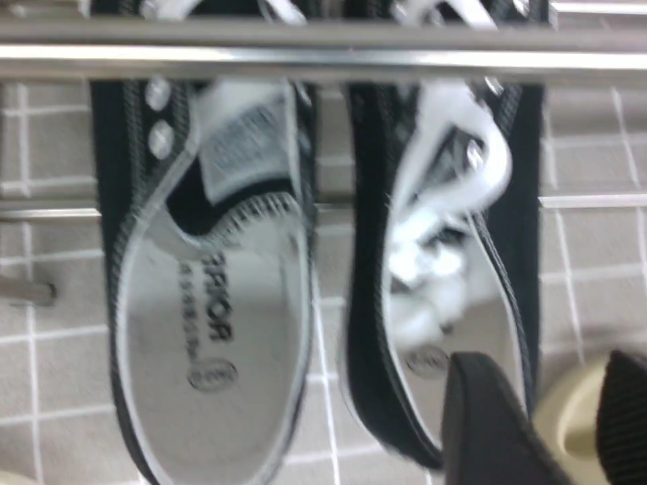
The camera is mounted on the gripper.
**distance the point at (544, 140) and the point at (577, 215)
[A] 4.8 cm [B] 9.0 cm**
[A] 4.8 cm

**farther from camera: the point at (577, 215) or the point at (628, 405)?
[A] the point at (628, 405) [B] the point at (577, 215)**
[B] the point at (577, 215)

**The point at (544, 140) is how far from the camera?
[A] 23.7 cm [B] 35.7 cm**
[B] 35.7 cm

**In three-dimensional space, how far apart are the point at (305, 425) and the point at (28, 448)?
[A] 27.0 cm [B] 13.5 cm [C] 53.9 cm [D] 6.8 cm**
[B] 13.5 cm

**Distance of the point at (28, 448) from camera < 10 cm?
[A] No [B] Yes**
[A] No

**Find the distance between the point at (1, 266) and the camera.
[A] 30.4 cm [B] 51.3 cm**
[A] 30.4 cm

